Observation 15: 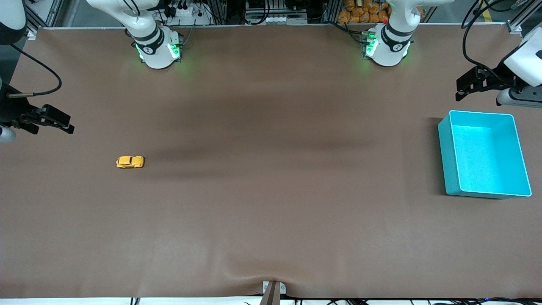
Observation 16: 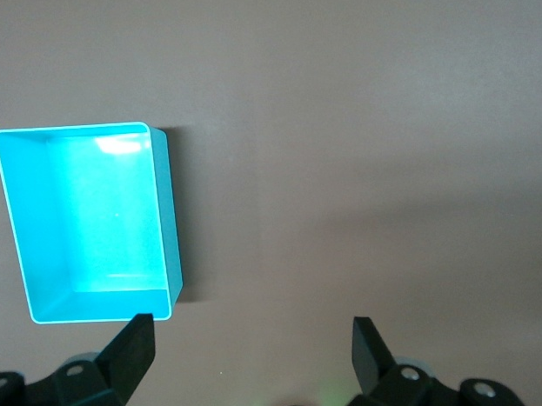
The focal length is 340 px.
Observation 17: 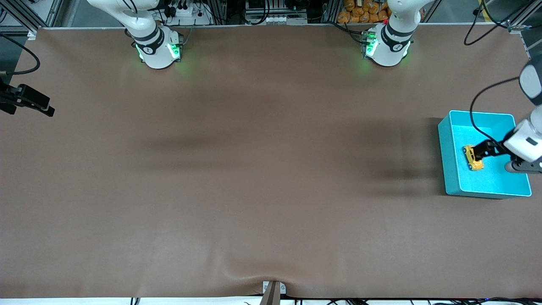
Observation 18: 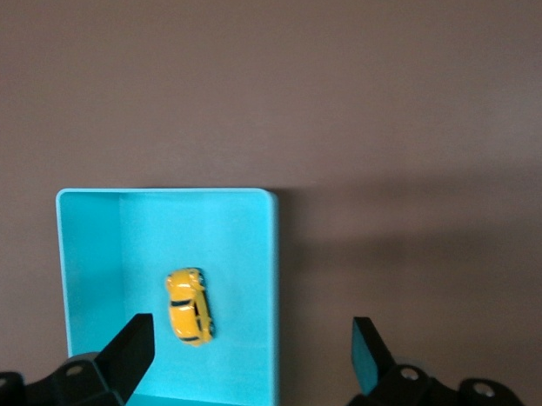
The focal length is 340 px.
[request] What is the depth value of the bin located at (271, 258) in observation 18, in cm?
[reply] 34.4
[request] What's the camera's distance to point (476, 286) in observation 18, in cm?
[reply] 40.4
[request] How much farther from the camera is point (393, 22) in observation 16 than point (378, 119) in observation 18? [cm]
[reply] 15.2
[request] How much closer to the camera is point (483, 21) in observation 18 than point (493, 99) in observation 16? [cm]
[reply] 19.6
